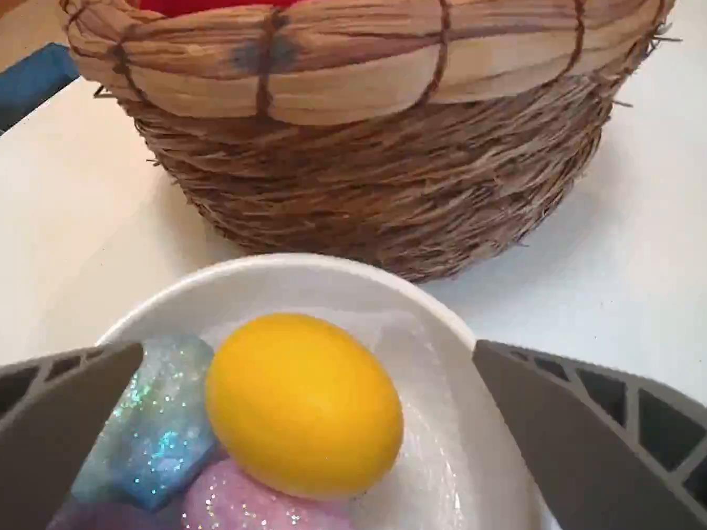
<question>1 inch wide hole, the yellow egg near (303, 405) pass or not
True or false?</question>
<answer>false</answer>
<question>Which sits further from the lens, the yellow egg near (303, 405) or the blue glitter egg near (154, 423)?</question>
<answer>the blue glitter egg</answer>
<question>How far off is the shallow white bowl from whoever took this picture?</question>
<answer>roughly 5.0 inches</answer>
